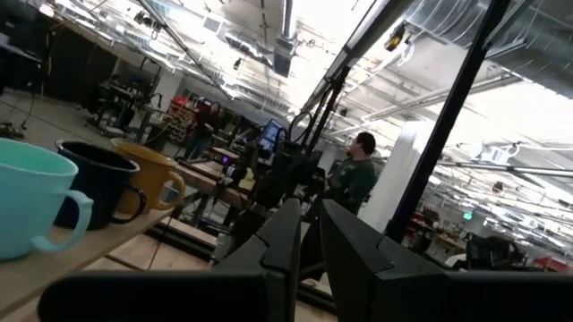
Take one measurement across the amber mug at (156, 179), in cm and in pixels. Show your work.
Physical span ≈ 12.6 cm
Endpoints: (140, 145), (169, 208)
Apparent span = √((169 - 140)² + (208 - 145)²) = 69 px
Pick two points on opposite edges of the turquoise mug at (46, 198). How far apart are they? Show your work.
Physical span ≈ 10.2 cm
Endpoints: (46, 149), (46, 250)
Apparent span = 250 - 149 = 101 px
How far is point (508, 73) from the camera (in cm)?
308.7
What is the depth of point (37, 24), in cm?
328.8
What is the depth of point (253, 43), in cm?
521.5
